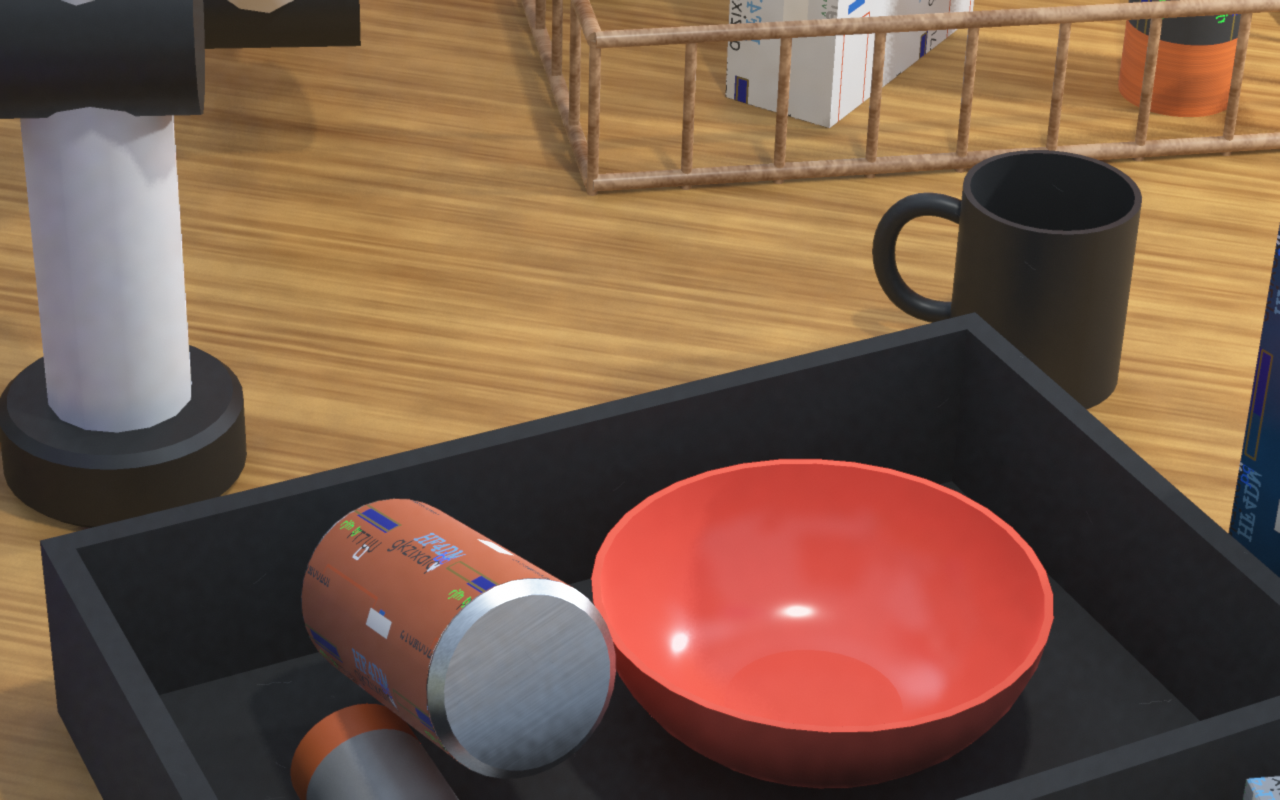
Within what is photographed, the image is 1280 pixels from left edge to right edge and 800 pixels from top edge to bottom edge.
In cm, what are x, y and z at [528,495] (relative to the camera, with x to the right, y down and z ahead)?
(-4.1, 3.6, 106.8)

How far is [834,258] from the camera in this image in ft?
4.349

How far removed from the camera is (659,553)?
1055mm

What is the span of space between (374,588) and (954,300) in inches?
14.48

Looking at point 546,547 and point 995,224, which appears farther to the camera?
point 995,224

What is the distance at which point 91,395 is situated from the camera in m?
1.115

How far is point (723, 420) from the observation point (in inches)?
43.06

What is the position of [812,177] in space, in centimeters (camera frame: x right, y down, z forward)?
(8.3, -10.7, 138.7)

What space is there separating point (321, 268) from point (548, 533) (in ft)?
0.894

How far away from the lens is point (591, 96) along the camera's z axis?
4.407ft

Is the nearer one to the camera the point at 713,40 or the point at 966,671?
the point at 966,671

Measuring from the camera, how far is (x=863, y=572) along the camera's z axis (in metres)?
1.076

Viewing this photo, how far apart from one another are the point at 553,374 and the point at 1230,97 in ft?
1.293

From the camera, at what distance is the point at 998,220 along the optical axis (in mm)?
1177

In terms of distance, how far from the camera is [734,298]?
129.2 centimetres

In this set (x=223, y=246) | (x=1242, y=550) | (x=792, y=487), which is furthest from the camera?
(x=223, y=246)

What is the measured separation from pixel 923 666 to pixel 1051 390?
0.121 metres

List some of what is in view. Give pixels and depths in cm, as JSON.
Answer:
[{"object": "can", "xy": [459, 637], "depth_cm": 89.8}, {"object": "mug", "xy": [1031, 268], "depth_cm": 117.9}]
